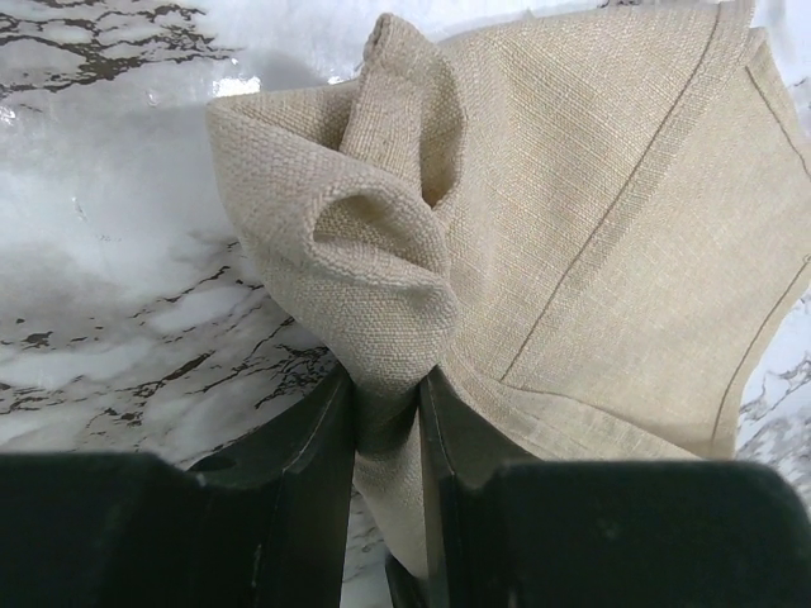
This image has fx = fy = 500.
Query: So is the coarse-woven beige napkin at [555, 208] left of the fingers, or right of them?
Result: Right, judging by the image.
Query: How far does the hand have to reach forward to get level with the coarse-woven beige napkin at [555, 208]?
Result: 5.4 cm.
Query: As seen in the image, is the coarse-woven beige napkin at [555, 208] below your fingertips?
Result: No.
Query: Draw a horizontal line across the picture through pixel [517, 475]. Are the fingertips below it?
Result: No.
